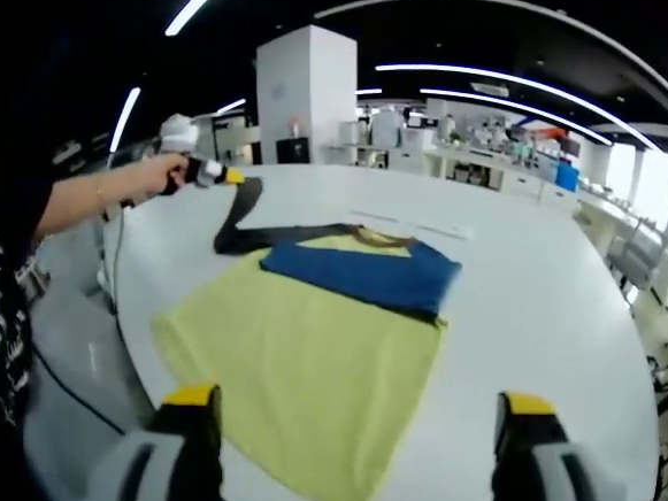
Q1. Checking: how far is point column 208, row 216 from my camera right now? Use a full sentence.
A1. By my estimate, point column 208, row 216 is 68.8 centimeters from the camera.

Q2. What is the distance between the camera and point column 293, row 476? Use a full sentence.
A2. From the viewpoint of this photo, point column 293, row 476 is 12.9 centimeters away.

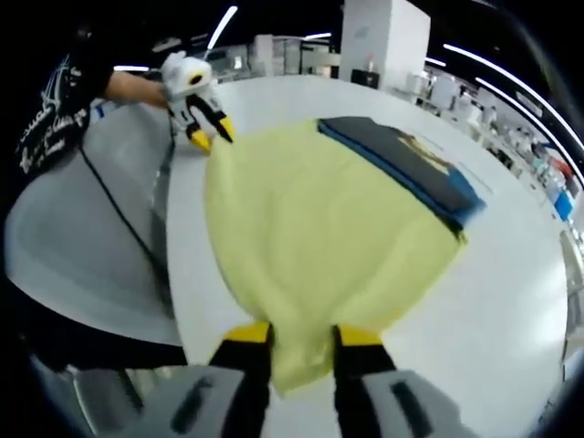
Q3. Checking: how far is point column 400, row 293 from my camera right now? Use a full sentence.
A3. By my estimate, point column 400, row 293 is 12.8 centimeters from the camera.

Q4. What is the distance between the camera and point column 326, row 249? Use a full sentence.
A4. From the viewpoint of this photo, point column 326, row 249 is 15.5 centimeters away.

